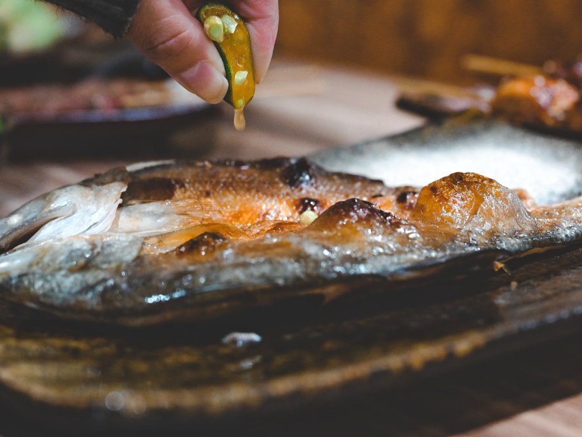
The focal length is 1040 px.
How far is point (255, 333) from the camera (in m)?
0.266
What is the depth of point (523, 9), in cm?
71.2
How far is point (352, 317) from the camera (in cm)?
27.1
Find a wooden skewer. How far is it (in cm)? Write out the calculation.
Pixel: (498, 66)
Edges: (461, 61), (541, 72)
Size in pixels = sqrt((541 - 461)**2 + (72 - 61)**2) = 81 px
True size ~ 5.0 cm
Distance from the camera = focal length * true size / size in pixels = 1040 * 5.0 / 81 = 64.2 cm
